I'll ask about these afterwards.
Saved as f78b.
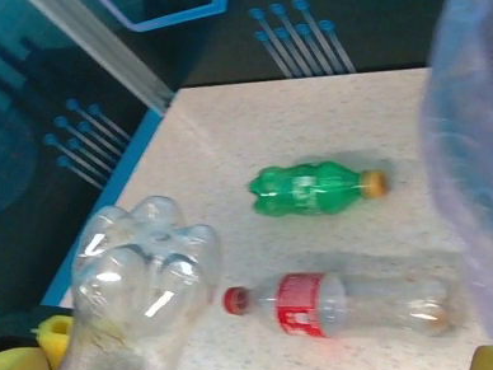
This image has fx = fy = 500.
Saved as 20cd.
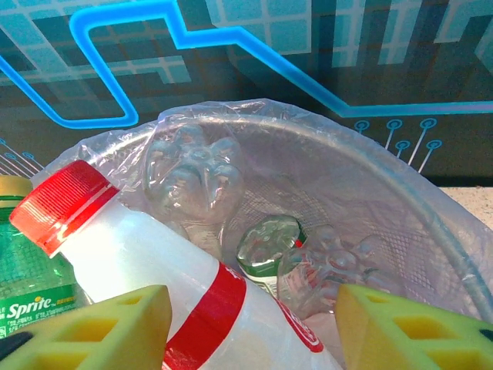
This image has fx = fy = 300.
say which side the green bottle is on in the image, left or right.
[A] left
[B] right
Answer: [A] left
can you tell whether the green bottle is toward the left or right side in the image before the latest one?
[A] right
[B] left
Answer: [A] right
